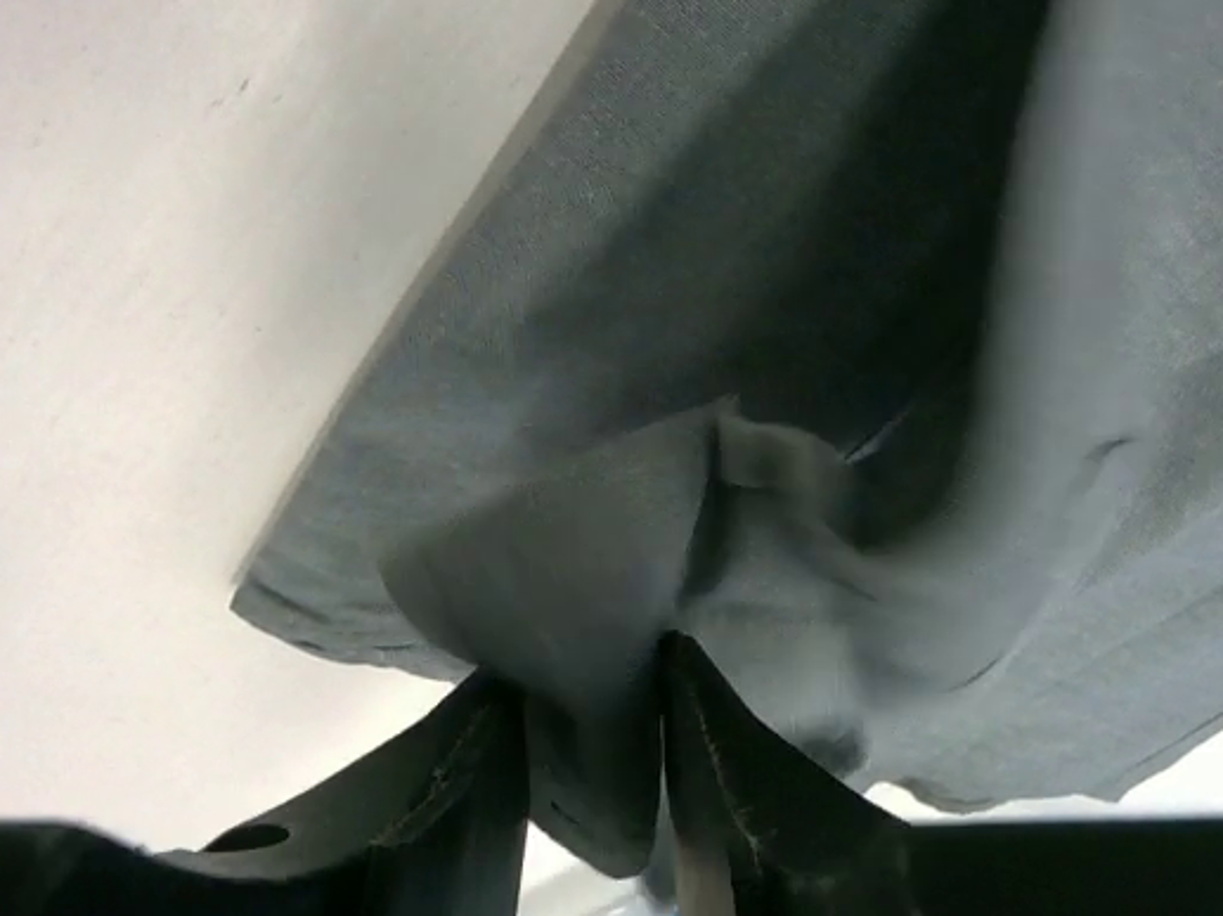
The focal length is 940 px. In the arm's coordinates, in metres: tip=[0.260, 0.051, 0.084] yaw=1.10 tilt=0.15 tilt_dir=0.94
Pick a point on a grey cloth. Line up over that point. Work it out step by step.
Grey cloth: pixel (902, 342)
Going straight down, the gripper lands at: (598, 653)
Gap right in the picture ~ 0.067 m
Gap up in the picture ~ 0.010 m
Picture right, in the arm's axes = (cos(yaw), sin(yaw)) = (cos(1.10), sin(1.10)) = (0.454, 0.891)
Picture up, in the arm's axes = (-sin(yaw), cos(yaw)) = (-0.891, 0.454)
Move = gap right * picture right + gap up * picture up = 0.067 * (0.454, 0.891) + 0.010 * (-0.891, 0.454) = (0.022, 0.064) m
Goal = tip + move = (0.260, 0.051) + (0.022, 0.064) = (0.282, 0.115) m
Length of the move = sqrt(0.022**2 + 0.064**2) = 0.068 m
Already lined up (within 0.02 m)? 0.068 >= 0.02, so no
